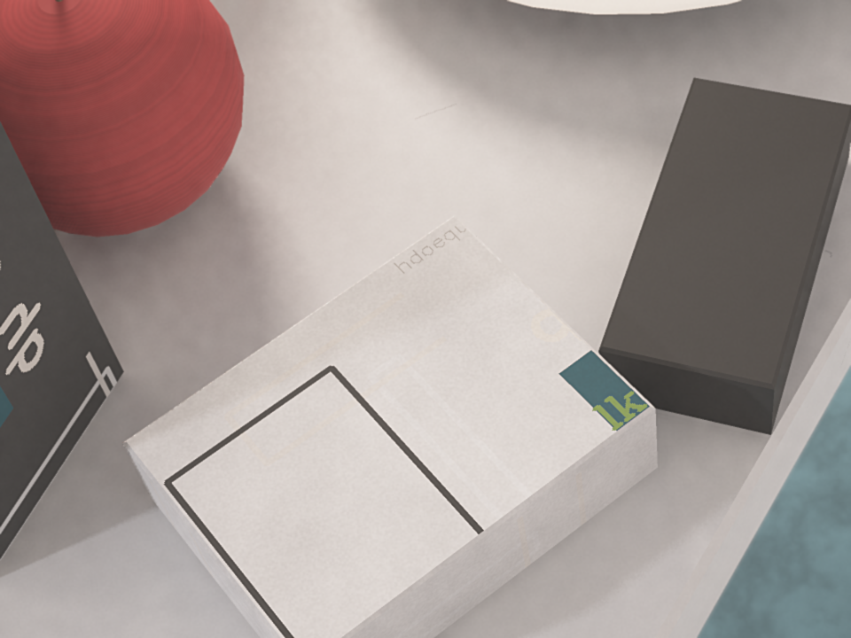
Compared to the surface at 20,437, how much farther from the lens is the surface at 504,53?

That's about 7.7 cm.

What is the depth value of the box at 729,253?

Maybe 39.8 cm.

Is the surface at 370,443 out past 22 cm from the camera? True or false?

true

